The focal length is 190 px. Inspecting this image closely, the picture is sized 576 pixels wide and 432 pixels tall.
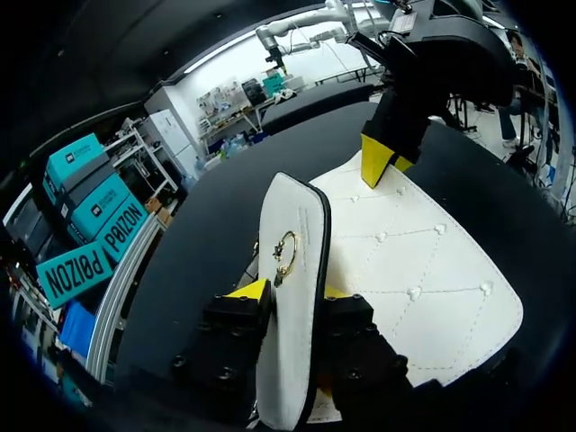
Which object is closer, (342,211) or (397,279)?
(397,279)

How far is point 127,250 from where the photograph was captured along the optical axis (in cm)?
60.9

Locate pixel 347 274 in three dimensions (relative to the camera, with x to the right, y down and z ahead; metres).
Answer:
(0.041, 0.041, 0.122)

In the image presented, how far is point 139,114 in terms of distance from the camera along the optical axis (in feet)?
11.961

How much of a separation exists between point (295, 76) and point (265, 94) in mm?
943

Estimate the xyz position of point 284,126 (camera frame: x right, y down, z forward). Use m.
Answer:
(-0.015, -0.496, 0.994)

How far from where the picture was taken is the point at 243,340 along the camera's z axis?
6.4cm

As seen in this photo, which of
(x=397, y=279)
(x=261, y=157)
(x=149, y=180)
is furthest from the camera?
(x=149, y=180)

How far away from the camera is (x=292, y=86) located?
13.308ft

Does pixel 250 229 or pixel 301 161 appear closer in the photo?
pixel 250 229

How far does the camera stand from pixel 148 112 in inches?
152.99

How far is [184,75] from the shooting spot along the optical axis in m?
3.960

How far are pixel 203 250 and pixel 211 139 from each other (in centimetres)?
532.2

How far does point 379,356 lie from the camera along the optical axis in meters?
0.049

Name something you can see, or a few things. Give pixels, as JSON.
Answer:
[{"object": "gold ring clasp", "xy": [285, 247]}]

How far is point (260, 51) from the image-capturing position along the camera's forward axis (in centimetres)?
372.2

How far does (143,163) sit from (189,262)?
404.8 cm

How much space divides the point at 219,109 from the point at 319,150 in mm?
5502
